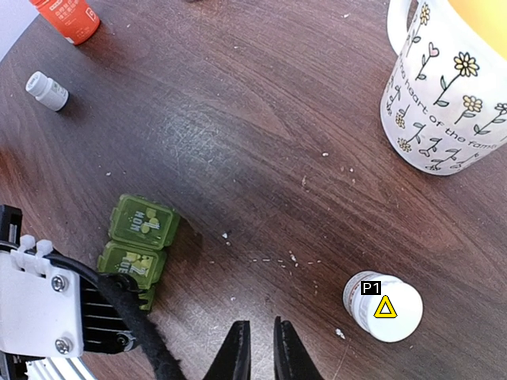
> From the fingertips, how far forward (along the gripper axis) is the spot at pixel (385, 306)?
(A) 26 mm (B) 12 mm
B
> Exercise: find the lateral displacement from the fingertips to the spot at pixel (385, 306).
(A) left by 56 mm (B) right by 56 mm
B
